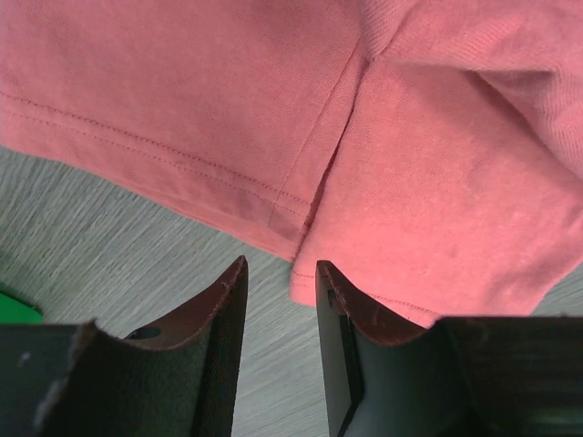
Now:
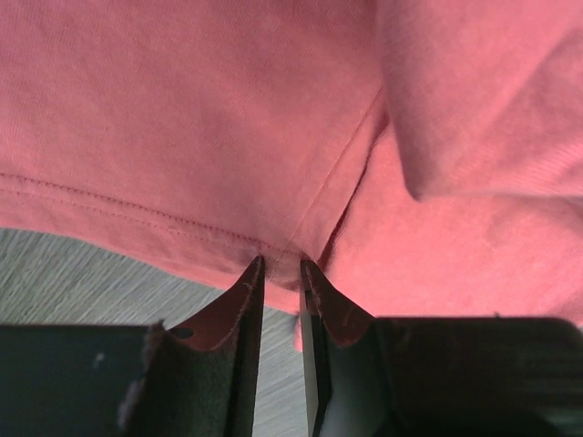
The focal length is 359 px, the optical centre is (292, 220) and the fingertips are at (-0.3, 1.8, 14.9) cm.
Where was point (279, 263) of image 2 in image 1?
[276, 205]
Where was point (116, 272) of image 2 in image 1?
[128, 213]
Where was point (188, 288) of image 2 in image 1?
[192, 232]
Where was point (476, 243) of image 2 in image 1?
[458, 189]
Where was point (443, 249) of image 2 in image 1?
[427, 195]
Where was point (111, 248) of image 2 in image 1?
[125, 183]
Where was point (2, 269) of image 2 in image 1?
[26, 207]
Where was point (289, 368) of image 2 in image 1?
[285, 325]
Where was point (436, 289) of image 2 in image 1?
[423, 238]
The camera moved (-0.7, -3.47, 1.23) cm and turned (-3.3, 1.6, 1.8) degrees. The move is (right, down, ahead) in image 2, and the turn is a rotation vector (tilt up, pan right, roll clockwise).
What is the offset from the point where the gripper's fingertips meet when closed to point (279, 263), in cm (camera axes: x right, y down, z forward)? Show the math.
Match in image 1: (276, 205)
Lens distortion: small
Without the rotation = (276, 205) rotated by (3.3, -1.6, -1.8) degrees = (265, 185)
Shift in y = 185 − 263 = -78 px
Pixels from centre = 185 − 220 = -35 px
Depth = (focal length × move down − pixels from centre × move ahead) ÷ shift = (359 × (-3.47) − (-35) × 1.23) ÷ (-78) = (-1245.73 − (-43.05)) ÷ (-78) = -1202.68 ÷ (-78) = 15.4 cm
Right of the camera = (x − centre x) × depth ÷ focal length = (279 − 292) × 15.4 ÷ 359 = -0.6 cm
Down from the camera = (y − centre y) × depth ÷ focal length = (263 − 220) × 15.4 ÷ 359 = 1.8 cm
From the fingertips = (right, down, depth) − fingertips = (-0.6, 1.8, 15.4) − (-0.3, 1.8, 14.9) = (-0.3, 0.0, 0.5) cm
Between the fingers? yes
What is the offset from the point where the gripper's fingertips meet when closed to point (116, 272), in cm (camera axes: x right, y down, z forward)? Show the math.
Match in image 1: (128, 213)
Lens distortion: small
Without the rotation = (128, 213) rotated by (3.3, -1.6, -1.8) degrees = (115, 197)
Shift in y = 197 − 272 = -75 px
Pixels from centre = 197 − 220 = -23 px
Depth = (focal length × move down − pixels from centre × move ahead) ÷ shift = (359 × (-3.47) − (-23) × 1.23) ÷ (-75) = (-1245.73 − (-28.29)) ÷ (-75) = -1217.44 ÷ (-75) = 16.2 cm
Right of the camera = (x − centre x) × depth ÷ focal length = (116 − 292) × 16.2 ÷ 359 = -7.9 cm
Down from the camera = (y − centre y) × depth ÷ focal length = (272 − 220) × 16.2 ÷ 359 = 2.3 cm
From the fingertips = (right, down, depth) − fingertips = (-7.9, 2.3, 16.2) − (-0.3, 1.8, 14.9) = (-7.6, 0.5, 1.3) cm
Between the fingers? no
